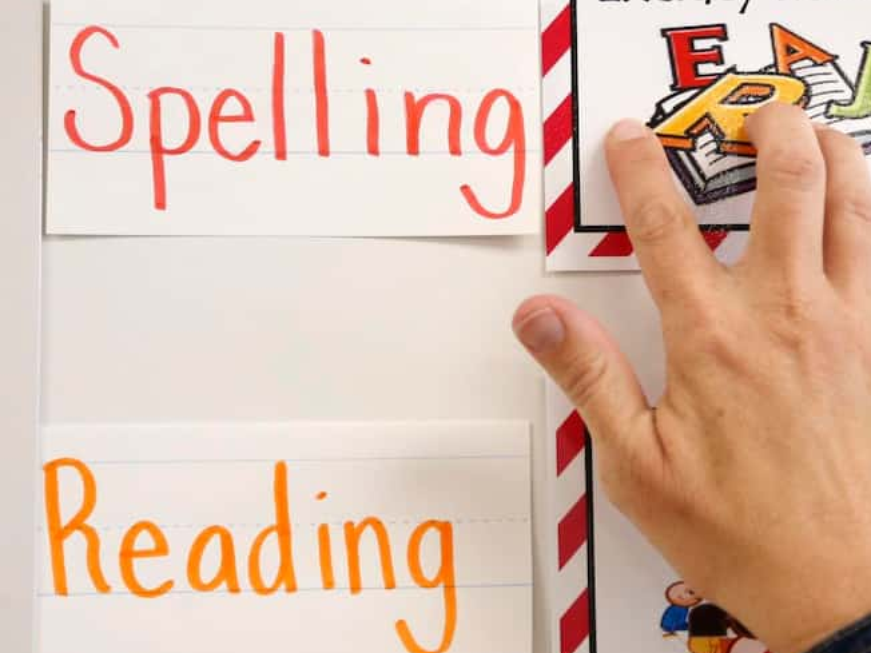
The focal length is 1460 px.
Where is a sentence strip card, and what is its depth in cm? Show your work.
Location: (282, 550)
Edges: (42, 554), (531, 542)
Apparent size = √((531 − 42)² + (554 − 542)²) = 489 px
Physical size ≈ 14.9 cm
Depth = focal length × physical size ÷ apparent size = 1460 × 14.9 ÷ 489 = 44.5 cm
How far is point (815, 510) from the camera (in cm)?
38.9
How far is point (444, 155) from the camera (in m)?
0.452
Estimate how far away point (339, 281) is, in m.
0.450
